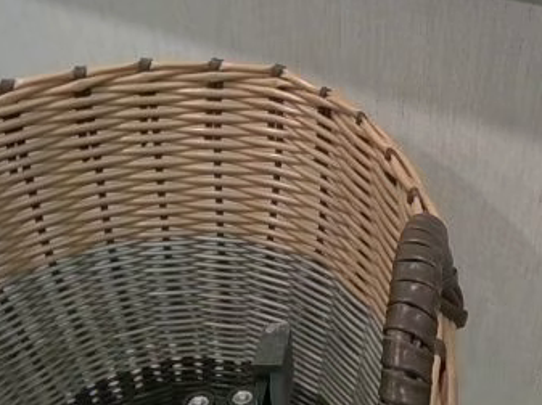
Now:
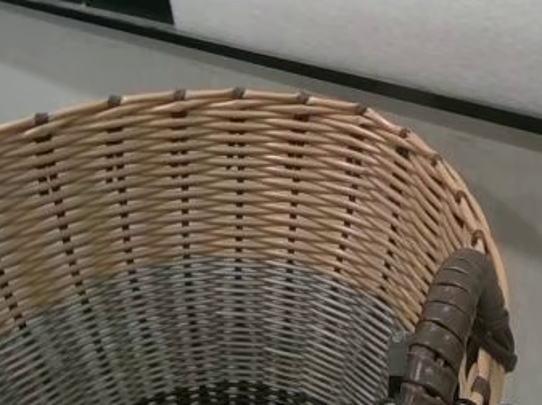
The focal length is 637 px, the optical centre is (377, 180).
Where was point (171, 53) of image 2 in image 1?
out of view
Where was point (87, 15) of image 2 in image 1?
out of view
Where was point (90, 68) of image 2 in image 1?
out of view
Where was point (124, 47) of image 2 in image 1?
out of view
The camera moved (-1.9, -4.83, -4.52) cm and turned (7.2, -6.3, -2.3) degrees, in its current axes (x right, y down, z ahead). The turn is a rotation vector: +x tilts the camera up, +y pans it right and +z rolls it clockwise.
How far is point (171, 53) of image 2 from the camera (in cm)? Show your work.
Same point in image 1: out of view, so can't triangulate
Estimated depth: about 69.6 cm
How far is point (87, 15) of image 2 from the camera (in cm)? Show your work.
Same point in image 1: out of view, so can't triangulate
Estimated depth: about 73.8 cm
